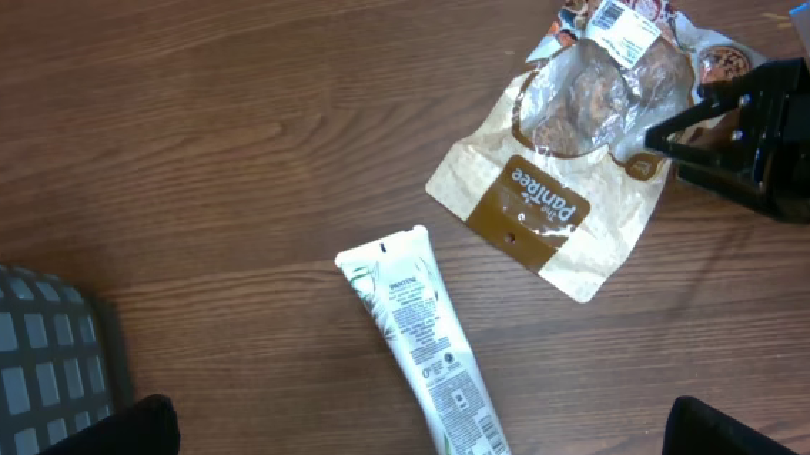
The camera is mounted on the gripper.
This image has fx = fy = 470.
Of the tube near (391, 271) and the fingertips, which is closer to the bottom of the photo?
The fingertips.

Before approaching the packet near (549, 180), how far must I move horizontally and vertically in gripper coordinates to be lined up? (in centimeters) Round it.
10 centimeters right, 3 centimeters down.

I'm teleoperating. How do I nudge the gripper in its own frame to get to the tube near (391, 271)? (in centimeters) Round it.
2 centimeters left, 9 centimeters down, 23 centimeters forward.

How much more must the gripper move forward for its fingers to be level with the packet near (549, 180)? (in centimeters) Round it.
27 centimeters.

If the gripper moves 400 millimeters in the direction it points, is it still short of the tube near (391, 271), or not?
No.

